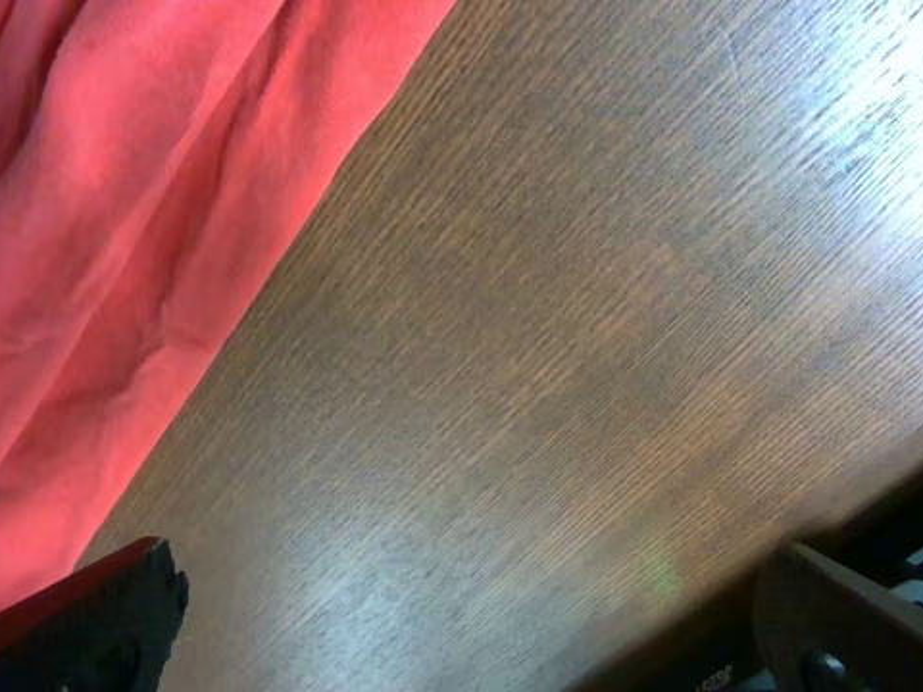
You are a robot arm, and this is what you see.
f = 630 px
* **sideways and up-down fingertip shift to the red fabric at 108,137:** left 9 cm, up 5 cm
* **the red fabric at 108,137 approach depth from the gripper tips:** 9 cm
